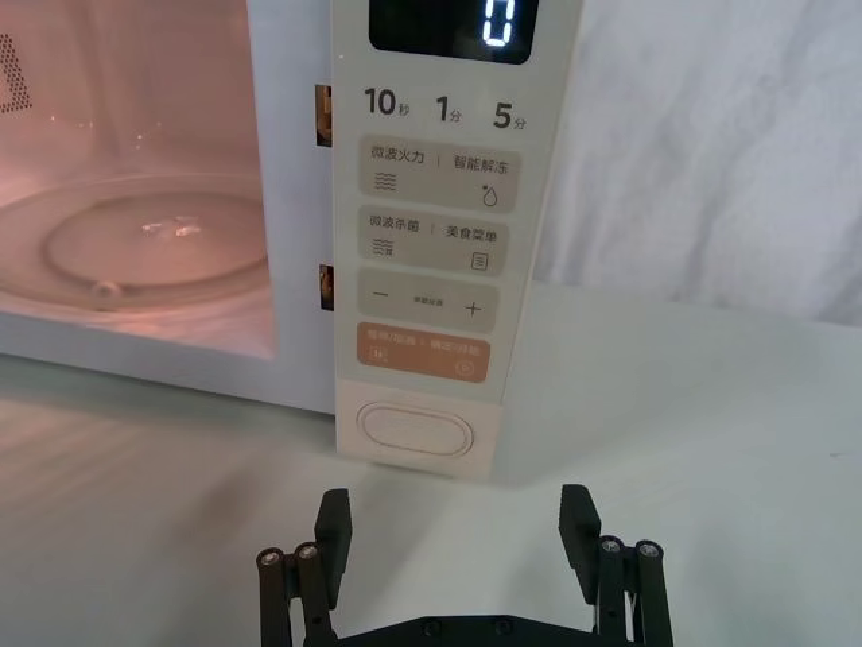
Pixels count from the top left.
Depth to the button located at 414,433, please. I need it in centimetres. 26.3 centimetres.
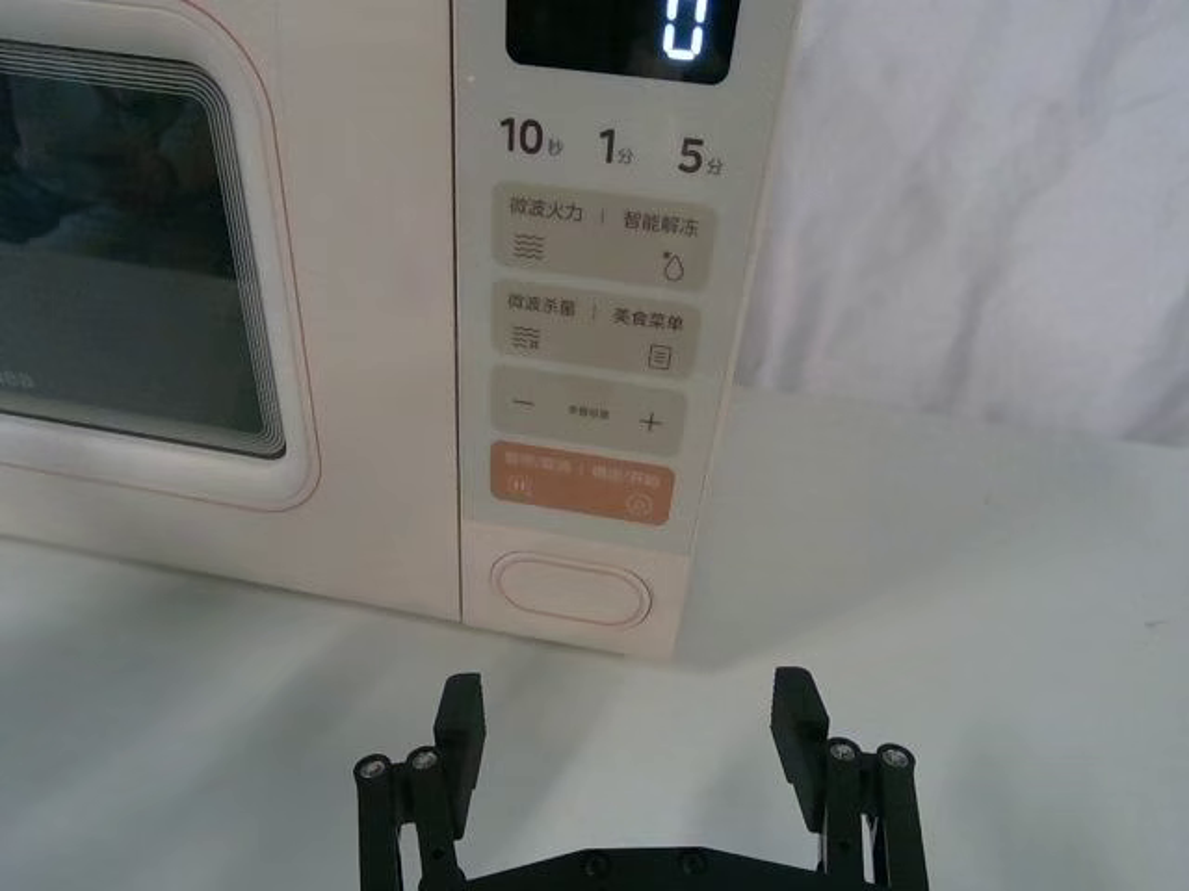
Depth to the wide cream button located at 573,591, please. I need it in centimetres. 26.1 centimetres.
